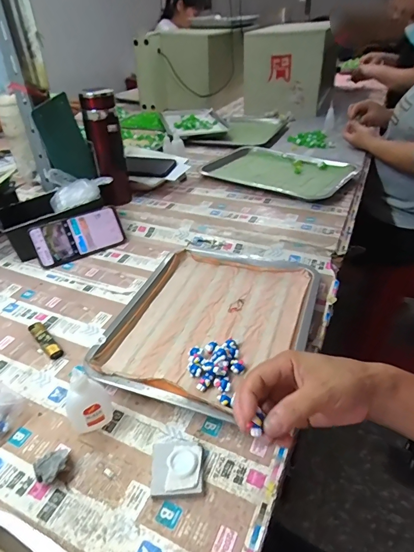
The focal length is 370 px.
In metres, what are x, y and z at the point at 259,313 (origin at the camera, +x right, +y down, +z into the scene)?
(0.078, 0.055, 0.547)

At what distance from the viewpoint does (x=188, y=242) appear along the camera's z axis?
710 mm

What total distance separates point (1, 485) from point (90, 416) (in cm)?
10.1

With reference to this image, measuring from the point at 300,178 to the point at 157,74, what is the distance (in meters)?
0.799

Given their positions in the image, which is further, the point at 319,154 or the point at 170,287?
the point at 319,154

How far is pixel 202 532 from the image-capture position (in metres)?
0.325

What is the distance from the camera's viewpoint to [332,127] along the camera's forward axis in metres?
1.075

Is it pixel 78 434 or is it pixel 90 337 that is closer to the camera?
pixel 78 434

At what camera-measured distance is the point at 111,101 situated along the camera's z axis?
2.290ft

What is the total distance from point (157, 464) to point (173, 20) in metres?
2.061

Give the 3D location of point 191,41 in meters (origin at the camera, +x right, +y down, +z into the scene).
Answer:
(-0.053, -0.801, 1.252)

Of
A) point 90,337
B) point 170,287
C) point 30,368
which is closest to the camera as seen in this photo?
point 30,368

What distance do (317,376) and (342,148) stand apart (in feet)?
2.568

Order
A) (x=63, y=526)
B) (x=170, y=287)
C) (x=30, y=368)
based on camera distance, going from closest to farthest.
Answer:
(x=63, y=526), (x=30, y=368), (x=170, y=287)

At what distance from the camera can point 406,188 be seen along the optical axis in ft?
2.920

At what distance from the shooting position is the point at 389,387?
1.069ft

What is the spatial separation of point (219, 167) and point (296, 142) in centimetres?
25.3

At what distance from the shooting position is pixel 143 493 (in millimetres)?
352

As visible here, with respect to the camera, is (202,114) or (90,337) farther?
(202,114)

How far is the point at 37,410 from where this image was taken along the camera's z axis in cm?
43.1

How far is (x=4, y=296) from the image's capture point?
607 mm

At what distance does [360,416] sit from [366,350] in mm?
1194

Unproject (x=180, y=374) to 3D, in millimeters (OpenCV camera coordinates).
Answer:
(-34, 125, 466)
